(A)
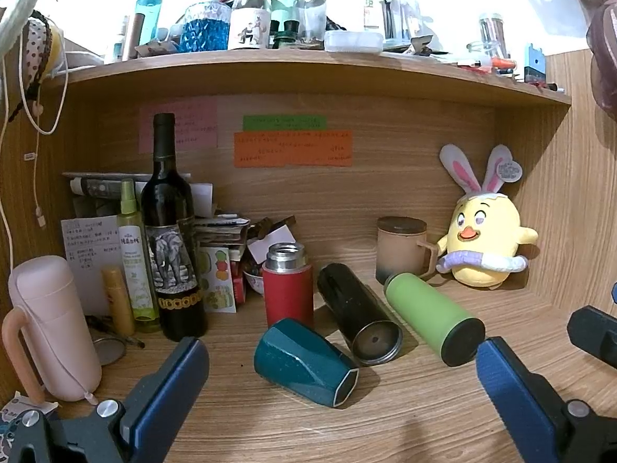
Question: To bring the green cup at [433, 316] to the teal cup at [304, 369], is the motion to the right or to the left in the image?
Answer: left

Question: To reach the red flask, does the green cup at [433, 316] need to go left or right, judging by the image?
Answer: left

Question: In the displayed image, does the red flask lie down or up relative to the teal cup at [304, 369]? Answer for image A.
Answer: up

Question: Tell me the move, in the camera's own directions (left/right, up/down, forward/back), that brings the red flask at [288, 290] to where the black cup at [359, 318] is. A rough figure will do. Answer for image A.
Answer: right 0.08 meters, down 0.03 meters, back 0.00 meters

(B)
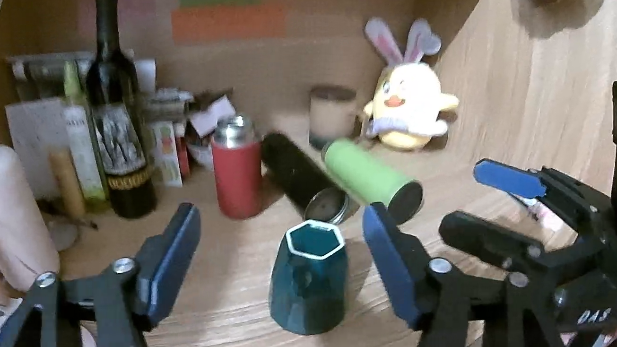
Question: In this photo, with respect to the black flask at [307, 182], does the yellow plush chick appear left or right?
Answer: right

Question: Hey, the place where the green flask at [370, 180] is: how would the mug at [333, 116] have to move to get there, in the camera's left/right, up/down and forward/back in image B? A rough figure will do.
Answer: right 0.02 meters, down 0.09 meters, back 0.16 meters

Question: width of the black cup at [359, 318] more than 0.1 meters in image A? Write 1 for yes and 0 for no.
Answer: 0

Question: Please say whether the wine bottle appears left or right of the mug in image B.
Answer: left

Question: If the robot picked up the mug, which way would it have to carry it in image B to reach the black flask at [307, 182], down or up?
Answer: down

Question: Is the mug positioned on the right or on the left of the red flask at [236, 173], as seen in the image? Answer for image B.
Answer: right

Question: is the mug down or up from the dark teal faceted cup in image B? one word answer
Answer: up

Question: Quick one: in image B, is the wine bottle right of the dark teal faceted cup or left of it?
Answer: left

